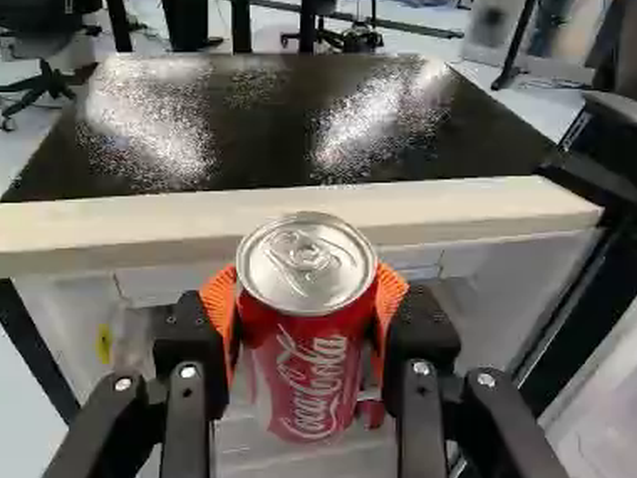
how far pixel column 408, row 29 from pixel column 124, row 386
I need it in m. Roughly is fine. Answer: approx. 4.50 m
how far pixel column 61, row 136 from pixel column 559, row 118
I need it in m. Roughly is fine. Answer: approx. 2.86 m
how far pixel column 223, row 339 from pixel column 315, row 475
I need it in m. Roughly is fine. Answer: approx. 0.70 m
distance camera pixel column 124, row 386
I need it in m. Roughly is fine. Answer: approx. 0.12 m
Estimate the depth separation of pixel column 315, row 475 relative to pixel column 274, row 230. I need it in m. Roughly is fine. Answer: approx. 0.56 m
